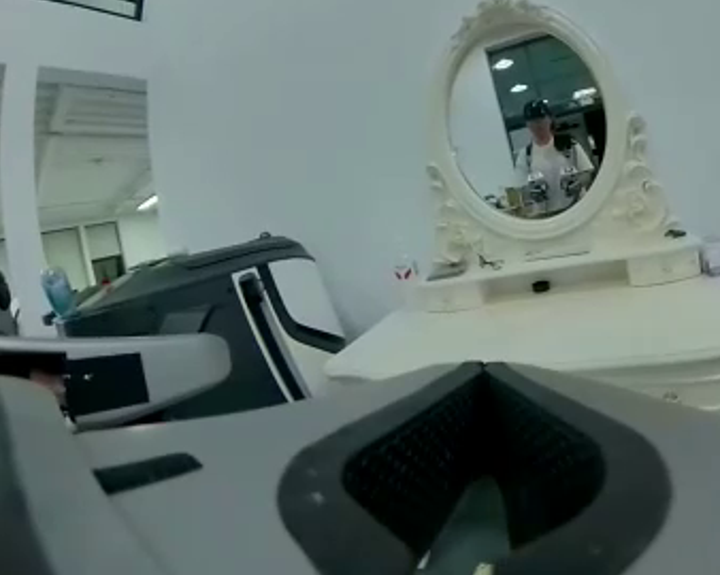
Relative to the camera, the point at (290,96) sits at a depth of 88.1 cm.
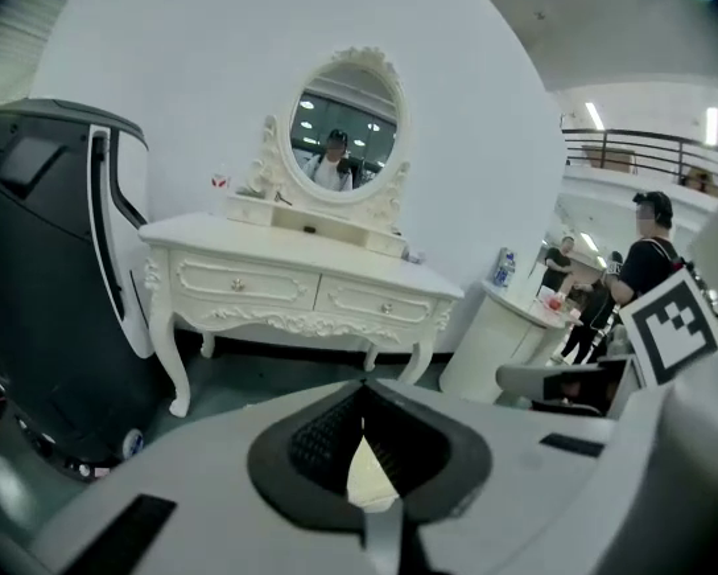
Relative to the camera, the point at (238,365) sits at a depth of 93.3 cm.
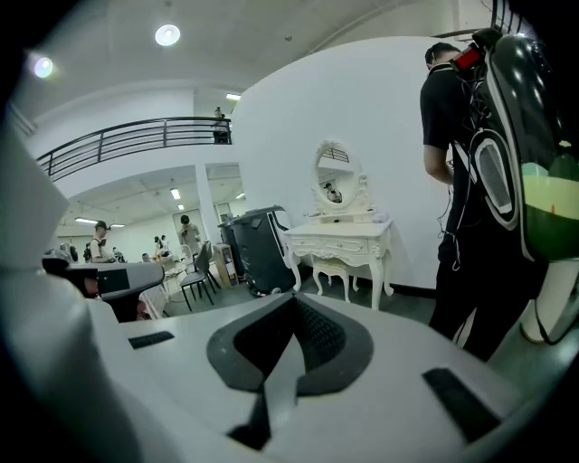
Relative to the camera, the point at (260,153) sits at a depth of 212.0 cm.
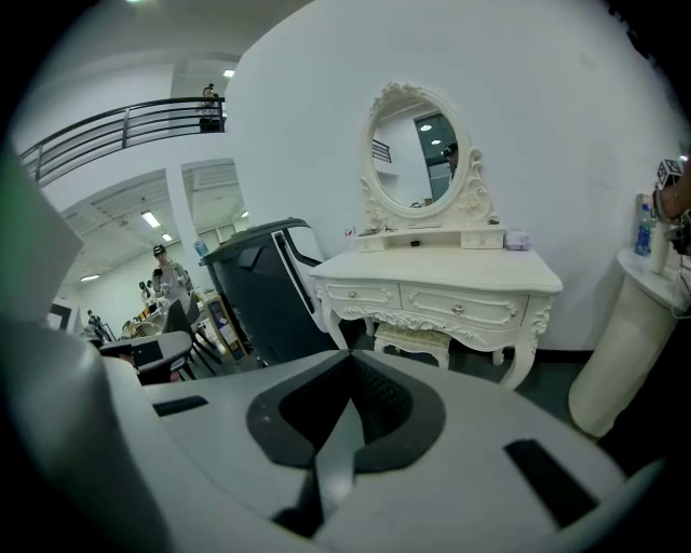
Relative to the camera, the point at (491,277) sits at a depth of 36.7 cm.
